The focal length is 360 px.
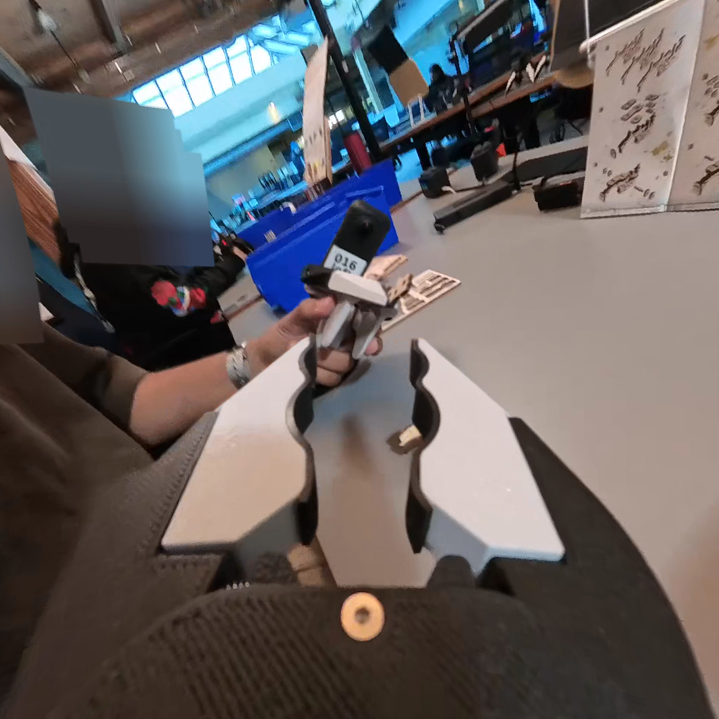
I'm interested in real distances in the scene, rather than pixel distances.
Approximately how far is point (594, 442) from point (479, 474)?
168 millimetres

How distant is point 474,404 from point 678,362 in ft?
0.67

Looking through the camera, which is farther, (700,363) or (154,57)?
(154,57)

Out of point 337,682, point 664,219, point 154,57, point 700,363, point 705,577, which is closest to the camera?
point 337,682

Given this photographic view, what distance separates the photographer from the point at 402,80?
100.91 inches

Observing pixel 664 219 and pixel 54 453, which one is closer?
pixel 54 453

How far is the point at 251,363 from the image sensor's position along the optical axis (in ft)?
1.21

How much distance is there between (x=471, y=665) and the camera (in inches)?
1.73

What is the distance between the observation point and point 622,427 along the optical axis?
0.20 m

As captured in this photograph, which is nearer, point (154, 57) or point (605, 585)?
point (605, 585)

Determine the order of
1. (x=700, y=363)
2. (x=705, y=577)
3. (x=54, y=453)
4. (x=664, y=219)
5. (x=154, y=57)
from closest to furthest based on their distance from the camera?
(x=705, y=577) < (x=700, y=363) < (x=54, y=453) < (x=664, y=219) < (x=154, y=57)

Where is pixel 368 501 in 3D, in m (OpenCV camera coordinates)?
(0.007, 0.099, 0.243)

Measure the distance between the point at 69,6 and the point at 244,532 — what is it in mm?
6358

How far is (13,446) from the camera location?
241 mm

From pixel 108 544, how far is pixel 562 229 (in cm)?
49.9

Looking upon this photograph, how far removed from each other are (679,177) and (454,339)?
25.5 cm

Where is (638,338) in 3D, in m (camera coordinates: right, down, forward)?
(0.194, -0.015, 0.244)

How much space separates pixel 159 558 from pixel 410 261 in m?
0.58

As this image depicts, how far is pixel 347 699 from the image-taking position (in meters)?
0.04

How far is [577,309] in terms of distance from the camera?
0.978 ft

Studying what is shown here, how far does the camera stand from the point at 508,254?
0.44m

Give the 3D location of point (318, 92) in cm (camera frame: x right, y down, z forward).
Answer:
(-14.4, -94.5, 129.4)

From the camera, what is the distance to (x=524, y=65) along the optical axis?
1796 mm
